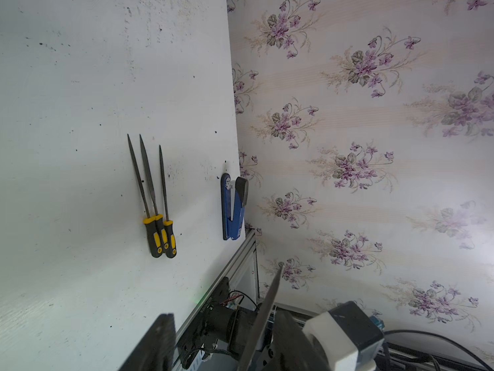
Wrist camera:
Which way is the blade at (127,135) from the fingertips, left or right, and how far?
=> Relative to the jaws, the side-to-side position of the blade at (127,135) is 0.134 metres to the left.
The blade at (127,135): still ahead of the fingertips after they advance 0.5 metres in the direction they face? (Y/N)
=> N
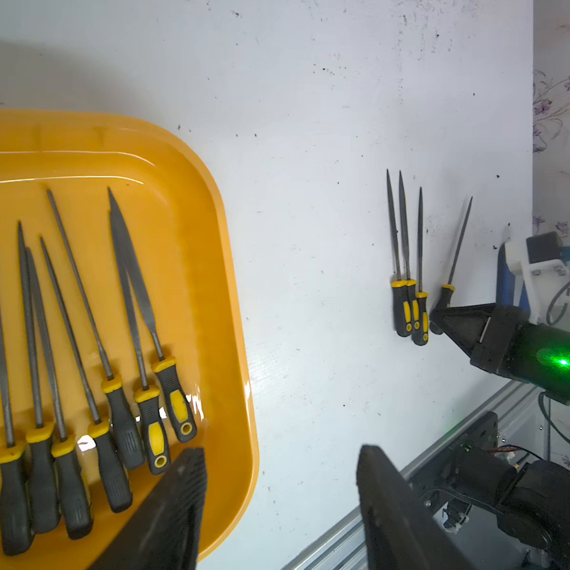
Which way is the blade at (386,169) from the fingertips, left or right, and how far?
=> Relative to the jaws, the side-to-side position of the blade at (386,169) is 0.111 metres to the right.
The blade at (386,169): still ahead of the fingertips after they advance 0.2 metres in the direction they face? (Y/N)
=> Y
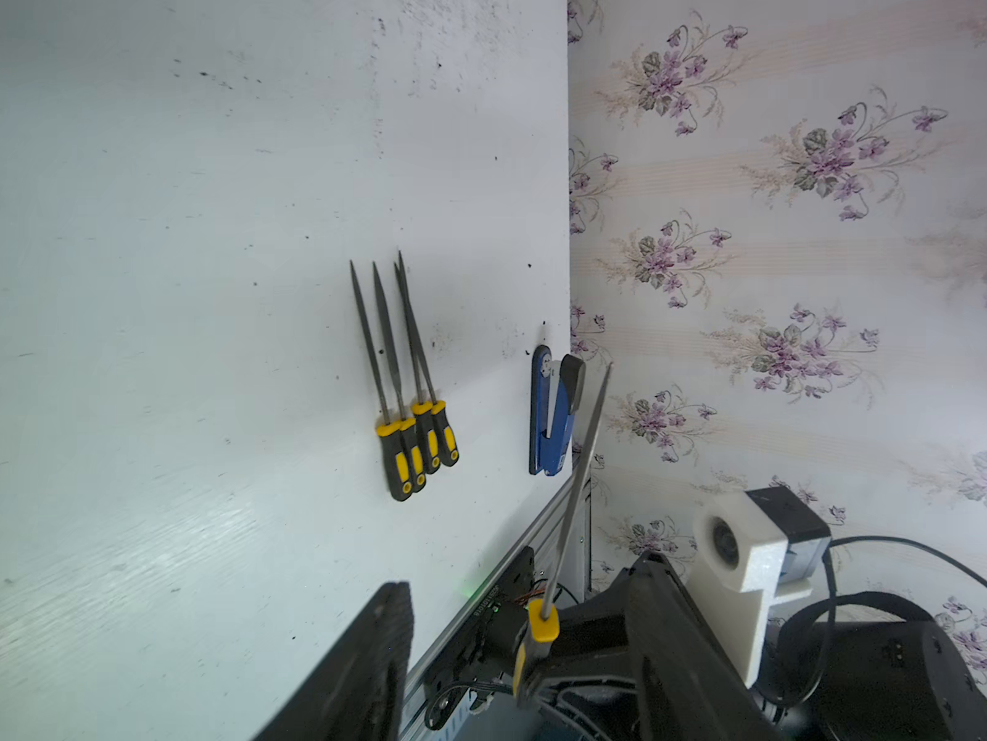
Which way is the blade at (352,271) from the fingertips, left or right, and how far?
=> Relative to the jaws, the side-to-side position of the blade at (352,271) is 0.118 metres to the left.
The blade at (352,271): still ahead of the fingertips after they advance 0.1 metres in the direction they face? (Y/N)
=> Y
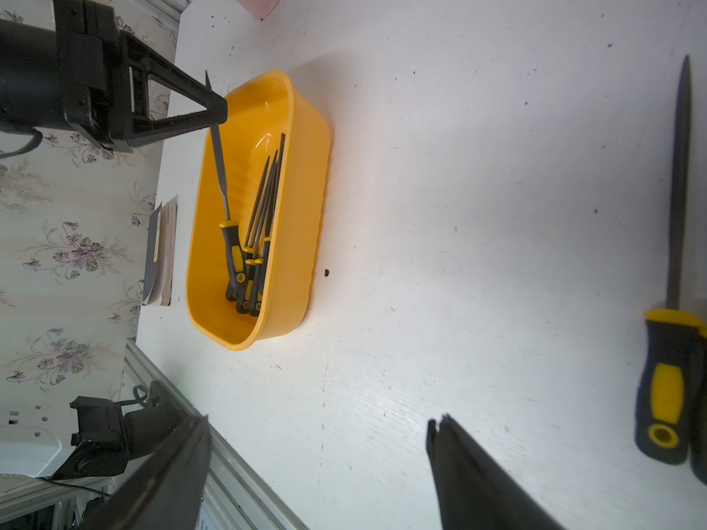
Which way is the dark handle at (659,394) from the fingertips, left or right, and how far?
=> Relative to the jaws, the side-to-side position of the dark handle at (659,394) is 0.148 metres to the right.
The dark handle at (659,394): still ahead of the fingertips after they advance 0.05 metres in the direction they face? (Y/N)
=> N
